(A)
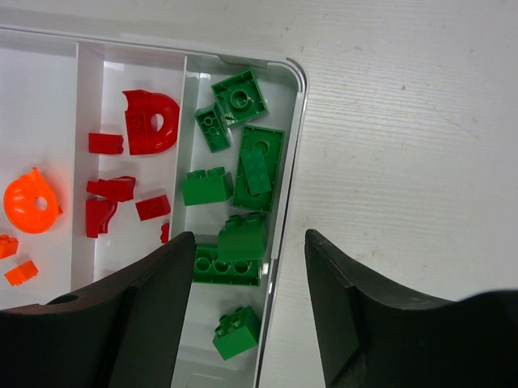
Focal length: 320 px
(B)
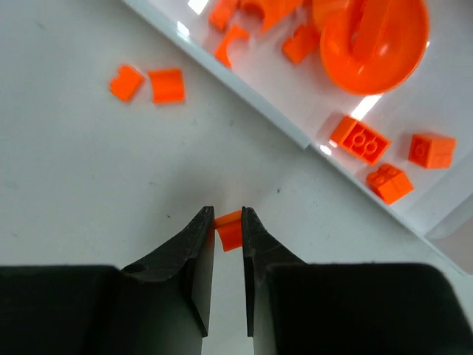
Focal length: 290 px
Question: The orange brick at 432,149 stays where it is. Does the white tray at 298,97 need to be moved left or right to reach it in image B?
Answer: right

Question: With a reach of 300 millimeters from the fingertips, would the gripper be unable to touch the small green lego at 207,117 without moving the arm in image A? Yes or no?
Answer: no

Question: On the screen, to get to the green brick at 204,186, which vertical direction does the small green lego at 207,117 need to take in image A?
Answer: down

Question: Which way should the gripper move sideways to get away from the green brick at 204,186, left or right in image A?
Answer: right

